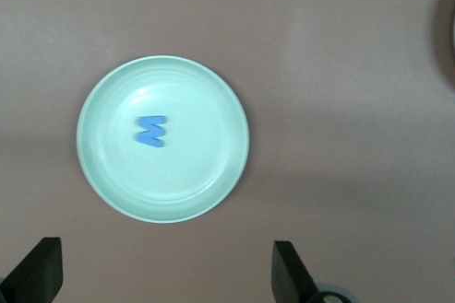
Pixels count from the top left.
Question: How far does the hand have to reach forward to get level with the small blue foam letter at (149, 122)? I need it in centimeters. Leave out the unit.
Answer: 27.5

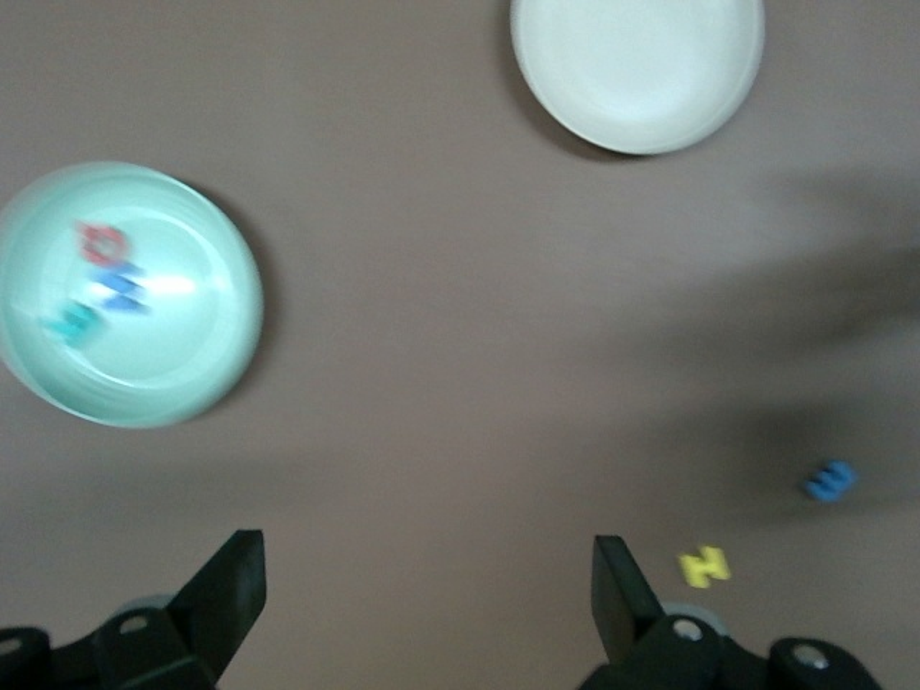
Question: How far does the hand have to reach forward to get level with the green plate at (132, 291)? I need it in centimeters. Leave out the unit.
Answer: 28.7

